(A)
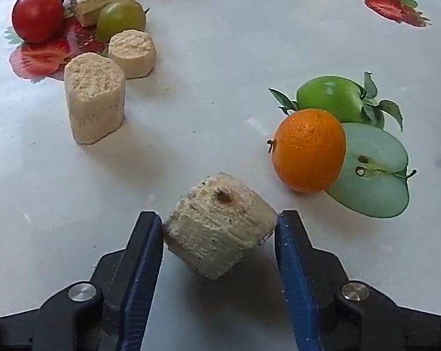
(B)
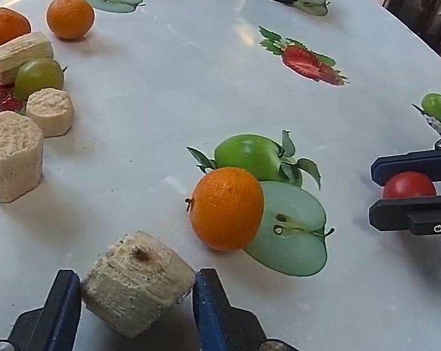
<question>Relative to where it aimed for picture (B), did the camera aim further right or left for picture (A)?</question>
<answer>Left.</answer>
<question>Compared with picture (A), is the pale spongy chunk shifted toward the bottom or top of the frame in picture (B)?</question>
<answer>Bottom.</answer>
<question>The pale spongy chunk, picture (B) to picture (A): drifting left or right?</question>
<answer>Right.</answer>
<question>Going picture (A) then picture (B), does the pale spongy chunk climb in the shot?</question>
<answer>No.</answer>
